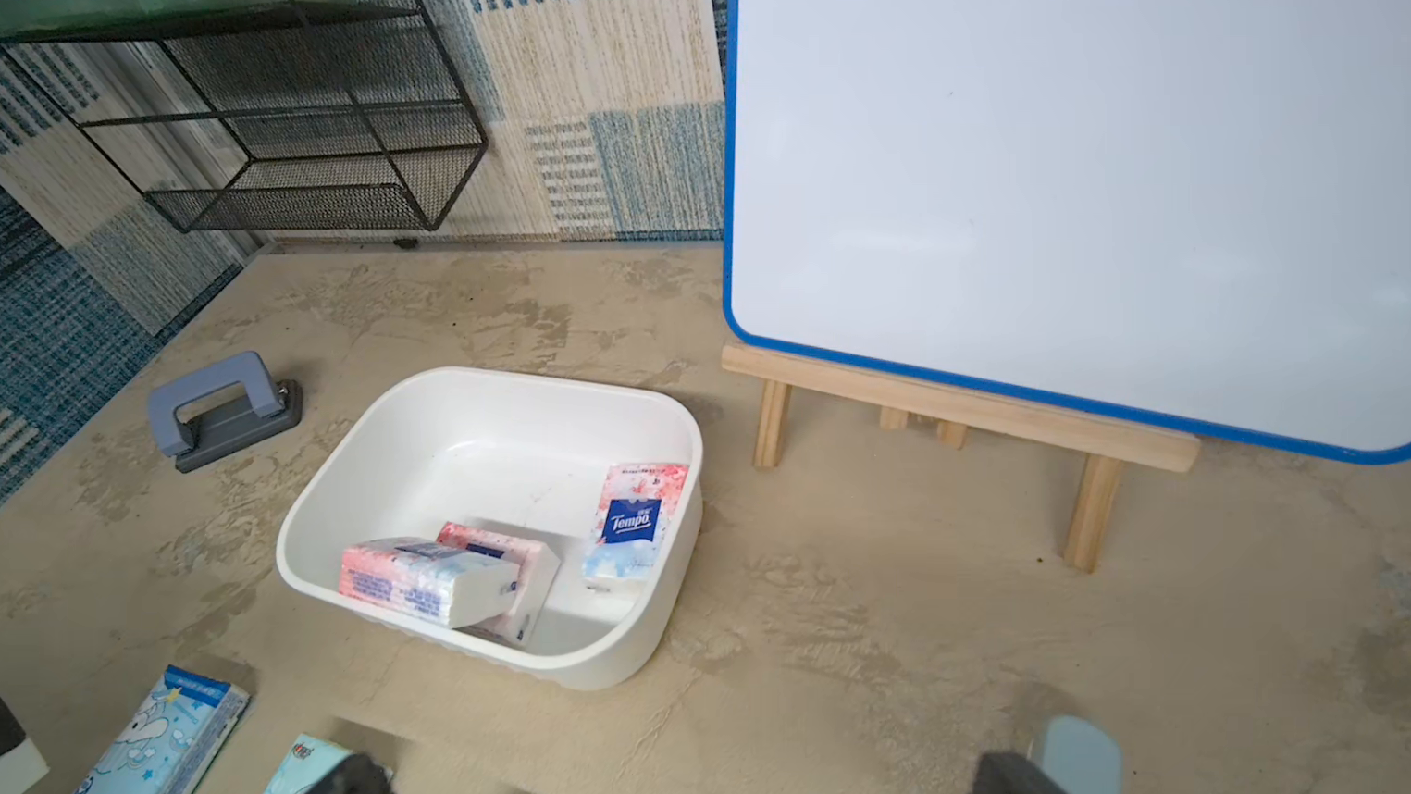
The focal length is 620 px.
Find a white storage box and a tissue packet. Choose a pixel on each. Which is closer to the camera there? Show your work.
White storage box: pixel (483, 449), depth ~ 47.0 cm
Tissue packet: pixel (138, 787), depth ~ 33.6 cm
Depths: 33.6 < 47.0
Closer: tissue packet
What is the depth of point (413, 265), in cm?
67.9
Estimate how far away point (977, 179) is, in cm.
27.4
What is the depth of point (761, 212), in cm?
33.1
